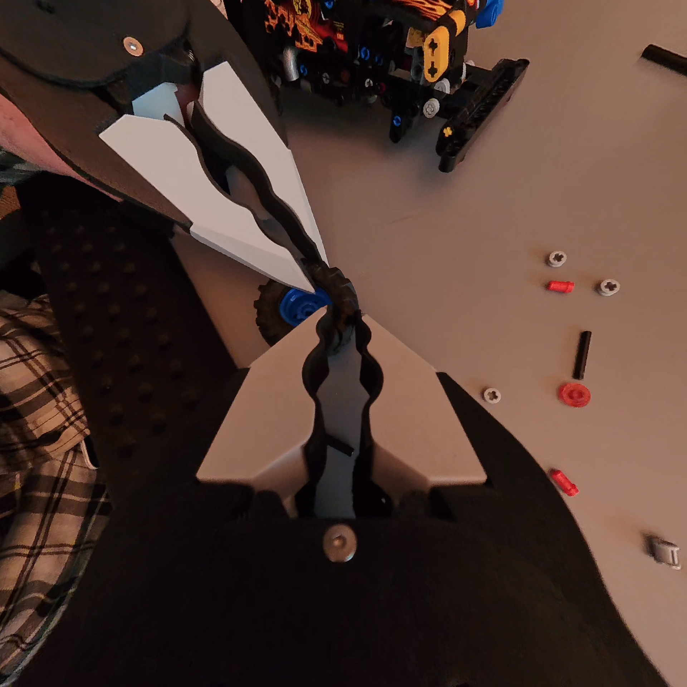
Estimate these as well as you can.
The z-distance from the camera to the spot at (x=279, y=250) is 6 inches.
The spot at (x=682, y=160) appears at a camera distance of 6 inches.
The spot at (x=580, y=69) sits 7 inches from the camera.
Of the spot at (x=450, y=27) and the spot at (x=573, y=132), the more distant from the viewpoint is the spot at (x=573, y=132).
The distance from the camera to the spot at (x=631, y=29) is 6 inches.
distance from the spot at (x=580, y=69) to the spot at (x=682, y=160) is roughly 3 inches
The depth of the spot at (x=441, y=227) is 7 inches.
